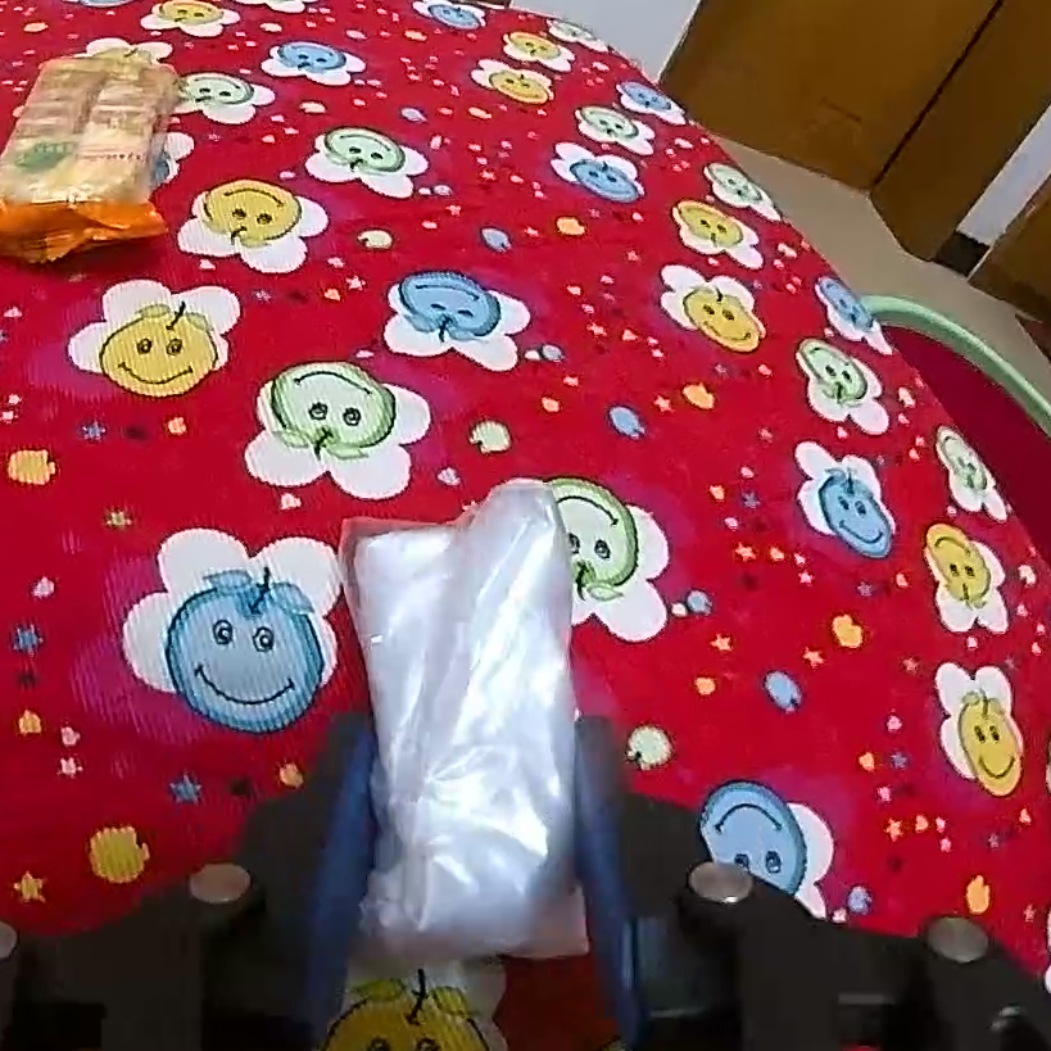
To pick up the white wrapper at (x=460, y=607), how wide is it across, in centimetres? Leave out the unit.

2.8

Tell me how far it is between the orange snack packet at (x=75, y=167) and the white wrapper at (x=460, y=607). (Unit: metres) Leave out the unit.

0.138

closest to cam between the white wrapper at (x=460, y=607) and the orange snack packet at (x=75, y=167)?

white wrapper

